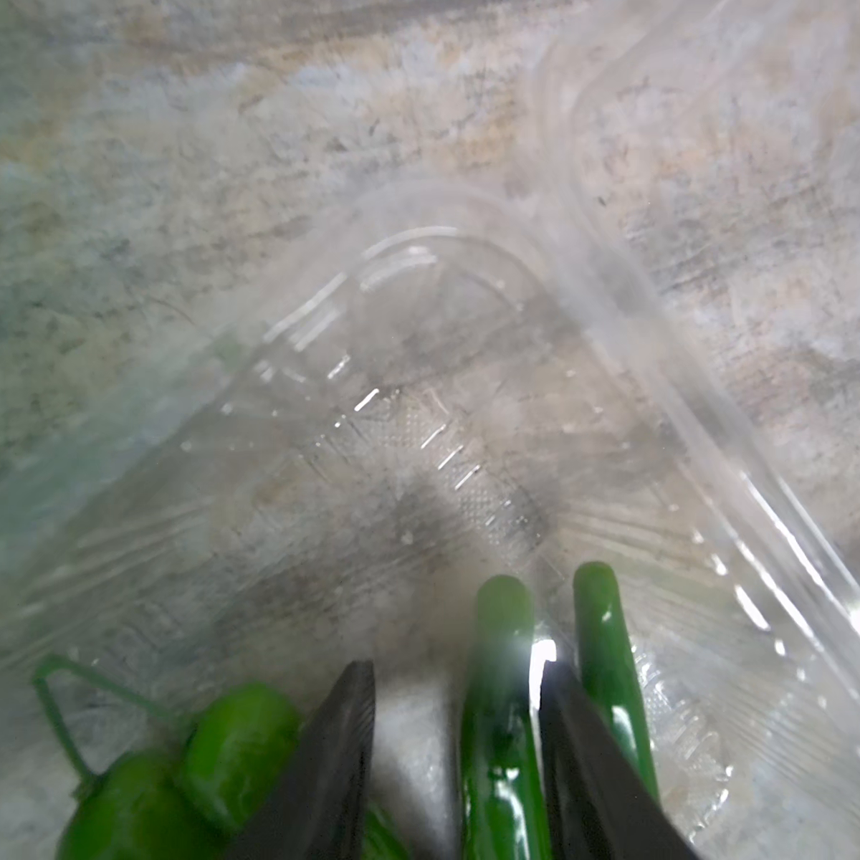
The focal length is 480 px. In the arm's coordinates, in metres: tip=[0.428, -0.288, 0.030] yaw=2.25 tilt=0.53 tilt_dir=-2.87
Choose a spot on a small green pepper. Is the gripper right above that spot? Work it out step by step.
Small green pepper: pixel (502, 786)
Going straight down, the gripper lands at: (444, 652)
Gap right in the picture ~ 0.006 m
Gap up in the picture ~ -0.014 m
Picture right, in the arm's axes = (cos(yaw), sin(yaw)) = (cos(2.25), sin(2.25)) = (-0.628, 0.778)
Picture up, in the arm's axes = (-sin(yaw), cos(yaw)) = (-0.778, -0.628)
Move = gap right * picture right + gap up * picture up = 0.006 * (-0.628, 0.778) + (-0.014) * (-0.778, -0.628) = (0.007, 0.013) m
Target = tip + move = (0.428, -0.288) + (0.007, 0.013) = (0.435, -0.275) m
Distance to move = sqrt(0.007**2 + 0.013**2) = 0.015 m
Lined up (within 0.02 m)? 0.015 < 0.02, so yes
